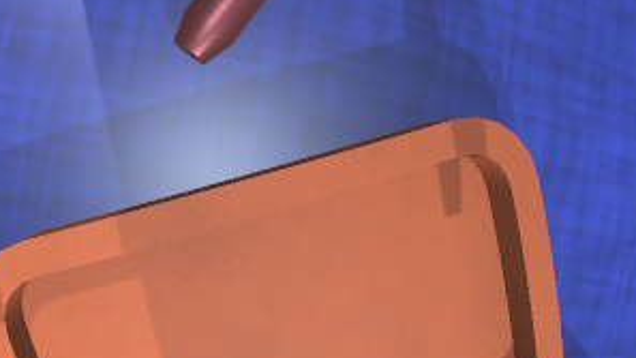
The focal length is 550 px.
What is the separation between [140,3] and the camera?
0.385 feet

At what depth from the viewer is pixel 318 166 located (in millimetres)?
112

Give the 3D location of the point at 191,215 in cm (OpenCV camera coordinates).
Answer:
(-2.5, 0.7, 10.7)

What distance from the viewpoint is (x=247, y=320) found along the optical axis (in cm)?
12.3

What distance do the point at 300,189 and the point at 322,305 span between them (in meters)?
0.031

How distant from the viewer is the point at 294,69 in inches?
4.94

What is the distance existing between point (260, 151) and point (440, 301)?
0.057m

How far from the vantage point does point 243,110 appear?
124mm

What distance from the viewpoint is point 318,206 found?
12.5 centimetres

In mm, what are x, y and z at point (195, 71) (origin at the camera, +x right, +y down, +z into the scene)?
(-27, -24, 121)

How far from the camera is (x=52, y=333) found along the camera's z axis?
11.4 centimetres

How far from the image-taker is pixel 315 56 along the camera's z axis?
0.415ft
